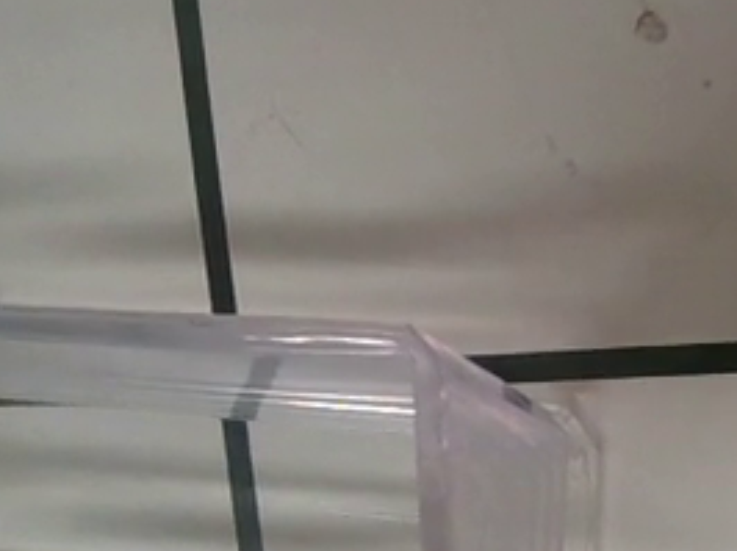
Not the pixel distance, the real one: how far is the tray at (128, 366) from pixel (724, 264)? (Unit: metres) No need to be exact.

~0.09m

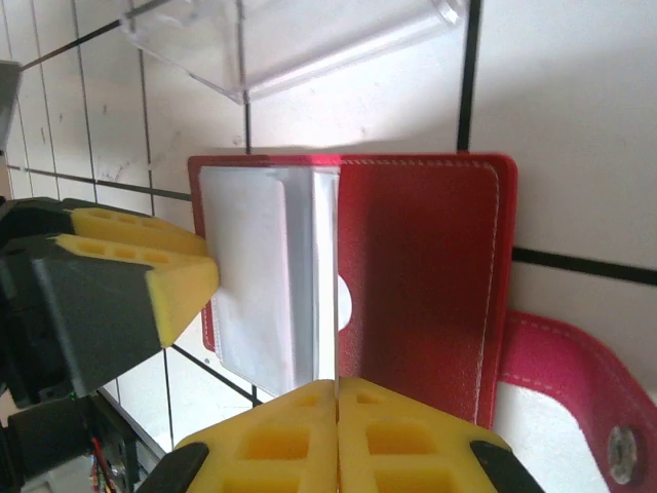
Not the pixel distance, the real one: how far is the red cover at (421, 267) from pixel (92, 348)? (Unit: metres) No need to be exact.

~0.12m

